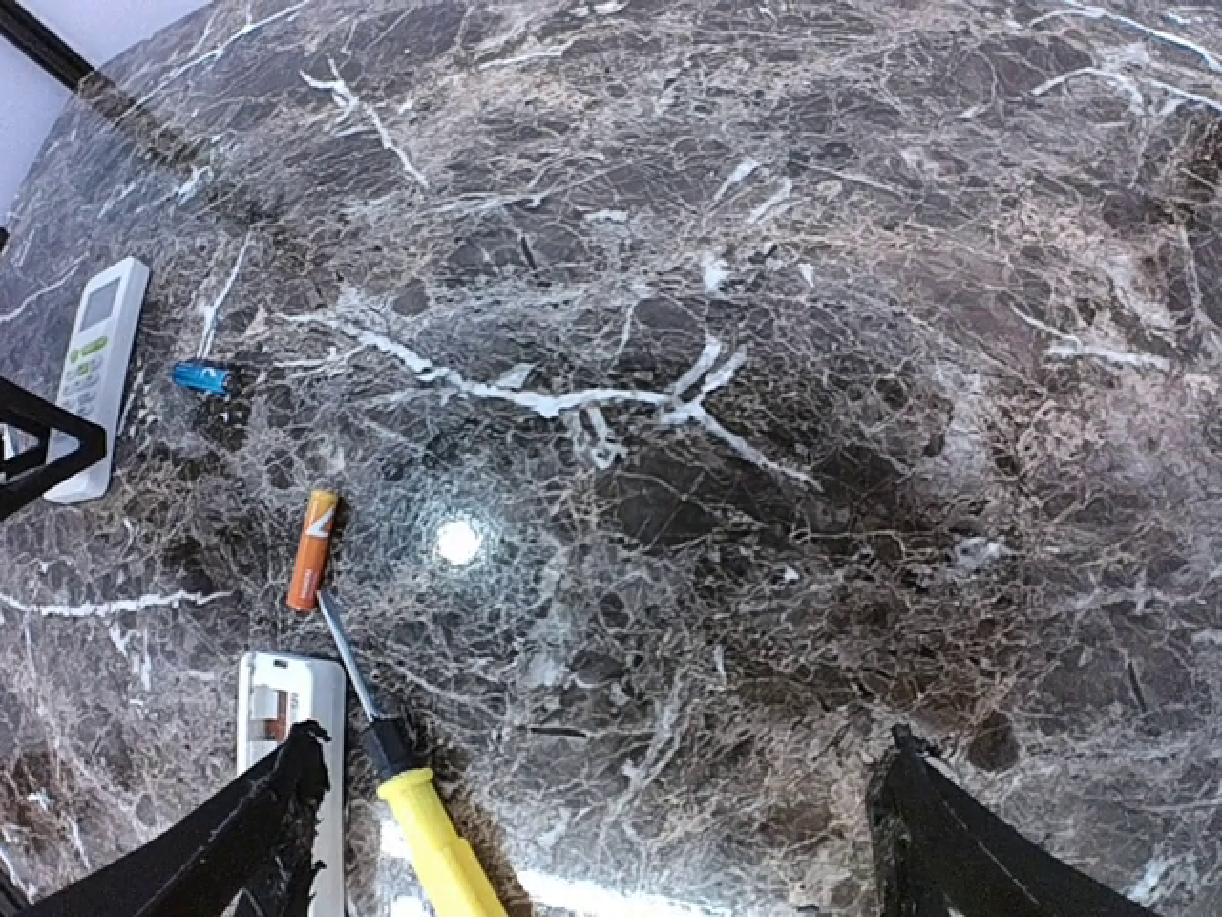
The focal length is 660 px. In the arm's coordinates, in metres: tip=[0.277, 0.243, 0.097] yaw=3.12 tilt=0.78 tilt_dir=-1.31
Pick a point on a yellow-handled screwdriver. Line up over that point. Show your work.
Yellow-handled screwdriver: pixel (451, 877)
Going straight down, the gripper lands at: (677, 728)
Error right in the picture ≈ -0.064 m
Error up in the picture ≈ -0.048 m
Picture right, in the arm's axes = (cos(yaw), sin(yaw)) = (cos(3.12), sin(3.12)) = (-1.000, 0.022)
Picture up, in the arm's axes = (-sin(yaw), cos(yaw)) = (-0.022, -1.000)
Move = error right · picture right + error up · picture up = -0.064 · (-1.000, 0.022) + (-0.048) · (-0.022, -1.000) = (0.065, 0.047) m
New position = tip + move = (0.277, 0.243) + (0.065, 0.047) = (0.342, 0.290) m
Length of the move = √(0.065² + 0.047²) = 0.080 m
Lined up to begin with (within 0.02 m)? 0.080 ≥ 0.02, so no
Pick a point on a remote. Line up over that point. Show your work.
Remote: pixel (107, 314)
Going straight down, the gripper lands at: (677, 728)
Error right in the picture ≈ -0.299 m
Error up in the picture ≈ 0.183 m
Picture right, in the arm's axes = (cos(yaw), sin(yaw)) = (cos(3.12), sin(3.12)) = (-1.000, 0.022)
Picture up, in the arm's axes = (-sin(yaw), cos(yaw)) = (-0.022, -1.000)
Move = error right · picture right + error up · picture up = -0.299 · (-1.000, 0.022) + 0.183 · (-0.022, -1.000) = (0.295, -0.190) m
New position = tip + move = (0.277, 0.243) + (0.295, -0.190) = (0.572, 0.053) m
Length of the move = √(0.295² + (-0.190)²) = 0.351 m
Lined up to begin with (within 0.02 m)? 0.351 ≥ 0.02, so no
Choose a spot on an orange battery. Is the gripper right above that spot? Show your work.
Orange battery: pixel (319, 516)
Going straight down, the gripper lands at: (677, 728)
Error right in the picture ≈ -0.121 m
Error up in the picture ≈ 0.065 m
Picture right, in the arm's axes = (cos(yaw), sin(yaw)) = (cos(3.12), sin(3.12)) = (-1.000, 0.022)
Picture up, in the arm's axes = (-sin(yaw), cos(yaw)) = (-0.022, -1.000)
Move = error right · picture right + error up · picture up = -0.121 · (-1.000, 0.022) + 0.065 · (-0.022, -1.000) = (0.120, -0.068) m
New position = tip + move = (0.277, 0.243) + (0.120, -0.068) = (0.397, 0.175) m
Length of the move = √(0.120² + (-0.068)²) = 0.138 m
Lined up (within 0.02 m)? 0.138 ≥ 0.02, so no
